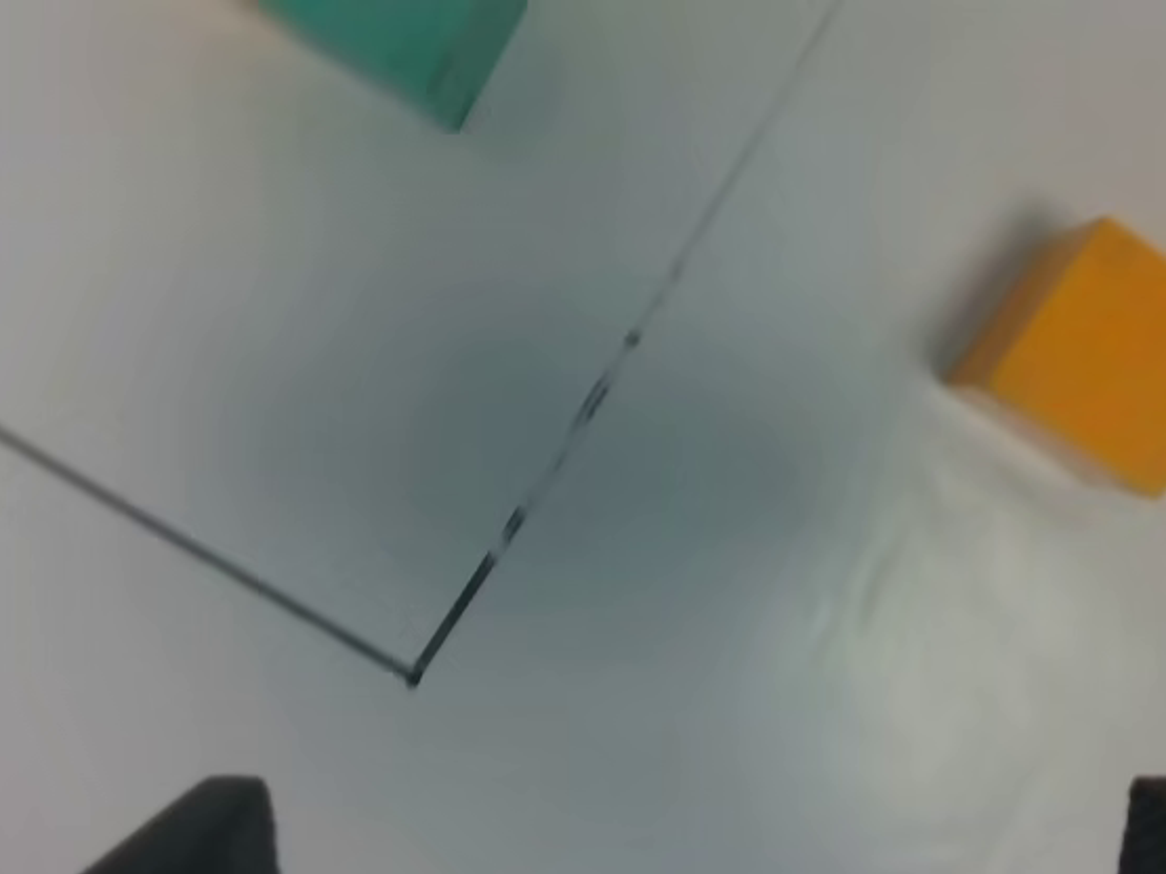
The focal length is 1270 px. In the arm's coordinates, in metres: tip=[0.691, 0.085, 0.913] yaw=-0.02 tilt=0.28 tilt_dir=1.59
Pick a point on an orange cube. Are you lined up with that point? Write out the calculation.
Orange cube: at (1112, 356)
Where the gripper would land: (693, 553)
Error right in the picture ≈ 0.080 m
Error up in the picture ≈ 0.044 m
Picture right, in the arm's axes = (cos(yaw), sin(yaw)) = (cos(-0.02), sin(-0.02)) = (1.000, -0.020)
Picture up, in the arm's axes = (-sin(yaw), cos(yaw)) = (0.020, 1.000)
Move = error right * picture right + error up * picture up = 0.080 * (1.000, -0.020) + 0.044 * (0.020, 1.000) = (0.081, 0.042) m
New position = tip + move = (0.691, 0.085) + (0.081, 0.042) = (0.772, 0.127) m
Length of the move = sqrt(0.081^2 + 0.042^2) = 0.091 m
Lined up (within 0.02 m)? 0.091 >= 0.02, so no
